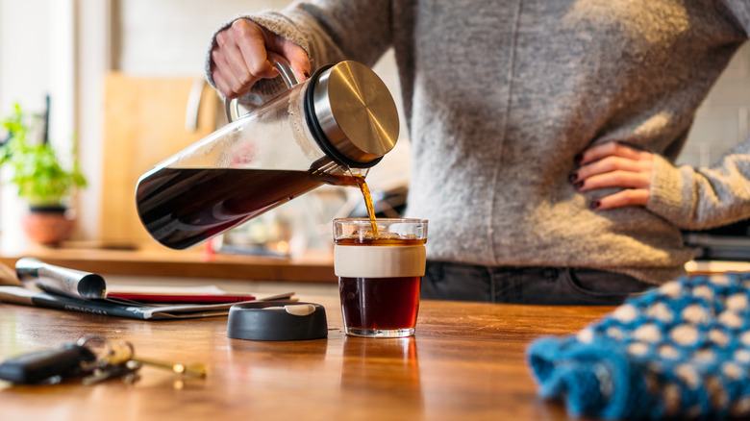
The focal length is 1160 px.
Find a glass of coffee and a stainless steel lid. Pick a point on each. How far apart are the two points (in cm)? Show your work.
Glass of coffee: pixel (380, 274), depth ≈ 102.5 cm
Stainless steel lid: pixel (355, 111), depth ≈ 101.6 cm
Difference across the image ≈ 14.4 cm
Depth difference = 102.5 - 101.6 = 0.9 cm
Straight-line distance = √(difference across the image² + depth difference²) = √(14.4² + 0.9²) = 14.4 cm
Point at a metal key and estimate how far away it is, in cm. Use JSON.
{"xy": [130, 356], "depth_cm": 85.5}
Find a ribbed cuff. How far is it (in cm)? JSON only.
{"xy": [670, 192], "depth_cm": 138.9}
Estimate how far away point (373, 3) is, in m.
1.48
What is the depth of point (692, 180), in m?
1.40
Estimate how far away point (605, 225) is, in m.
1.39
